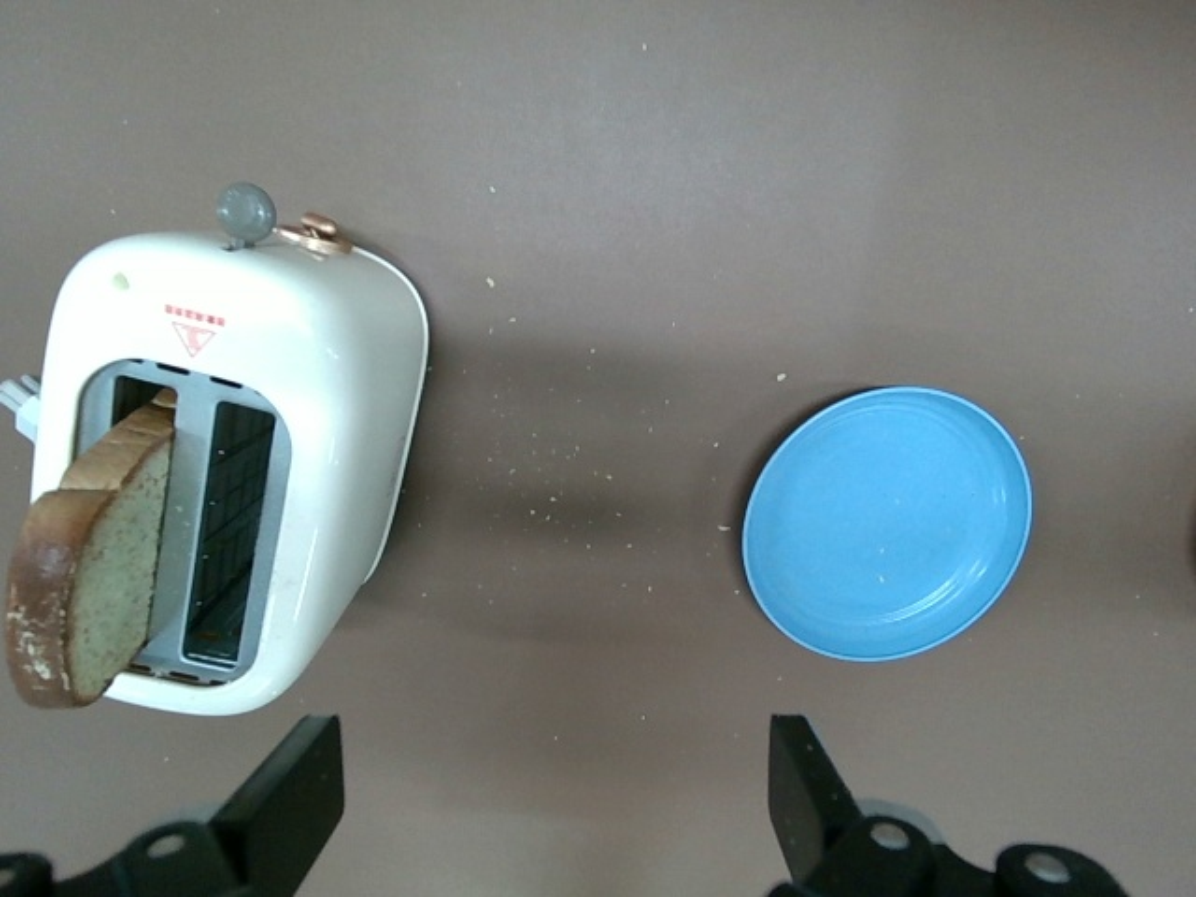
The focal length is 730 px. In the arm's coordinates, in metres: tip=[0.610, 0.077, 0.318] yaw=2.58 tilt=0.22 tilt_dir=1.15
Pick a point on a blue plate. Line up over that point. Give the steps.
Blue plate: at (886, 527)
Spot straight below the gripper: (570, 400)
Offset right in the picture ≈ 0.217 m
Offset up in the picture ≈ -0.097 m
Picture right, in the arm's axes = (cos(yaw), sin(yaw)) = (cos(2.58), sin(2.58)) = (-0.846, 0.533)
Picture up, in the arm's axes = (-sin(yaw), cos(yaw)) = (-0.533, -0.846)
Move = offset right * picture right + offset up * picture up = 0.217 * (-0.846, 0.533) + (-0.097) * (-0.533, -0.846) = (-0.132, 0.198) m
Goal = tip + move = (0.610, 0.077) + (-0.132, 0.198) = (0.478, 0.275) m
Distance to move = sqrt((-0.132)^2 + 0.198^2) = 0.238 m
Lined up before moving (within 0.02 m)? 0.238 >= 0.02, so no
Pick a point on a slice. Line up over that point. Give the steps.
Slice: at (85, 559)
Spot straight below the gripper: (570, 400)
Offset right in the picture ≈ -0.171 m
Offset up in the picture ≈ 0.000 m
Picture right, in the arm's axes = (cos(yaw), sin(yaw)) = (cos(2.58), sin(2.58)) = (-0.846, 0.533)
Picture up, in the arm's axes = (-sin(yaw), cos(yaw)) = (-0.533, -0.846)
Move = offset right * picture right + offset up * picture up = -0.171 * (-0.846, 0.533) + 0.000 * (-0.533, -0.846) = (0.145, -0.091) m
Goal = tip + move = (0.610, 0.077) + (0.145, -0.091) = (0.755, -0.014) m
Distance to move = sqrt(0.145^2 + (-0.091)^2) = 0.171 m
Lined up before moving (within 0.02 m)? 0.171 >= 0.02, so no
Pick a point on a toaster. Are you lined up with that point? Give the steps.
Toaster: at (284, 335)
Spot straight below the gripper: (570, 400)
Offset right in the picture ≈ -0.113 m
Offset up in the picture ≈ 0.069 m
Picture right, in the arm's axes = (cos(yaw), sin(yaw)) = (cos(2.58), sin(2.58)) = (-0.846, 0.533)
Picture up, in the arm's axes = (-sin(yaw), cos(yaw)) = (-0.533, -0.846)
Move = offset right * picture right + offset up * picture up = -0.113 * (-0.846, 0.533) + 0.069 * (-0.533, -0.846) = (0.059, -0.119) m
Goal = tip + move = (0.610, 0.077) + (0.059, -0.119) = (0.669, -0.042) m
Distance to move = sqrt(0.059^2 + (-0.119)^2) = 0.133 m
Lined up (within 0.02 m)? 0.133 >= 0.02, so no
